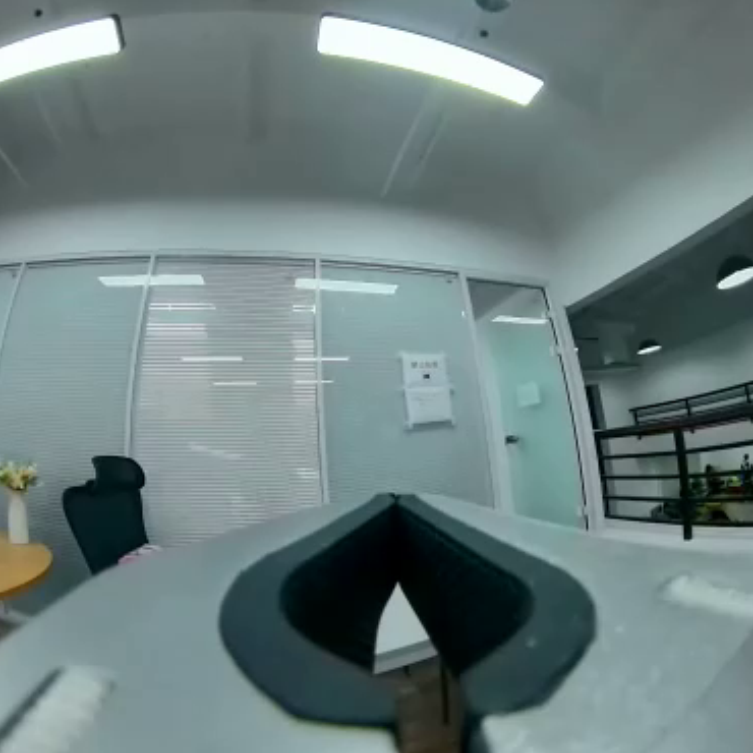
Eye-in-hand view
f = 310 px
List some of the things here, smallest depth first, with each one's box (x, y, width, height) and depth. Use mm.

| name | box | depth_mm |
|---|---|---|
| white paper sign | [405, 387, 49, 40] | 1882 |
| white paper sign | [401, 352, 49, 37] | 1945 |

